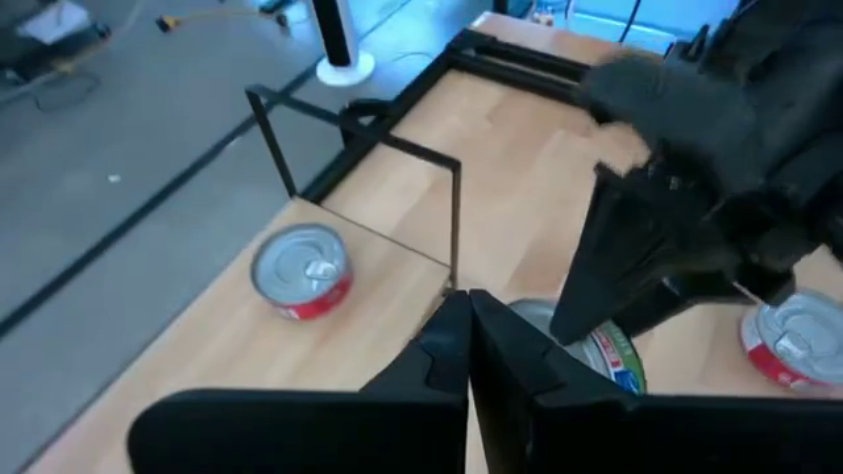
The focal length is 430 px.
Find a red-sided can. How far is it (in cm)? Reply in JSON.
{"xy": [303, 277], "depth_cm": 36.2}
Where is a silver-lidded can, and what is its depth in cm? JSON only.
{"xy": [603, 350], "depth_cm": 18.8}
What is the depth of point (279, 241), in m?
0.386
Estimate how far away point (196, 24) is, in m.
2.551
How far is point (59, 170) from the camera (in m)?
1.878
